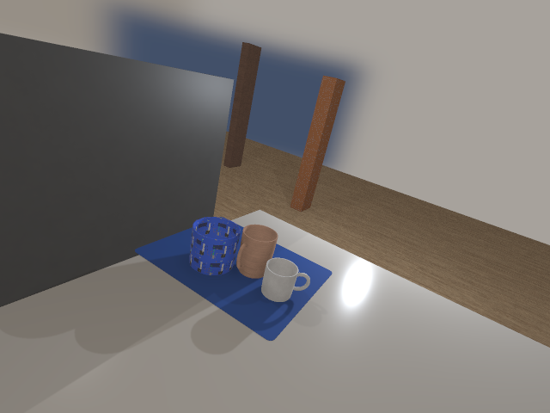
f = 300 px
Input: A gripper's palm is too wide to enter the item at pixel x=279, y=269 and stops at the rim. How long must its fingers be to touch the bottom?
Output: about 7.8 cm
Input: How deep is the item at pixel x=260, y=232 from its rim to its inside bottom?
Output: about 12.1 cm
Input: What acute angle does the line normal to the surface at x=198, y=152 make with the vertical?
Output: about 90 deg
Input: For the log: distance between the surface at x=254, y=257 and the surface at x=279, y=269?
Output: about 8.0 cm
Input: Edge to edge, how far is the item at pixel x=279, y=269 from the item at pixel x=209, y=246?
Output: about 10.0 cm
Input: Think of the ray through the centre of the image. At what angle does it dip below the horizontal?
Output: about 22 deg
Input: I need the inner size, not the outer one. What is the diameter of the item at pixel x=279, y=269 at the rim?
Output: about 8.0 cm
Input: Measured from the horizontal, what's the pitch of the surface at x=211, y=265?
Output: about 88 deg
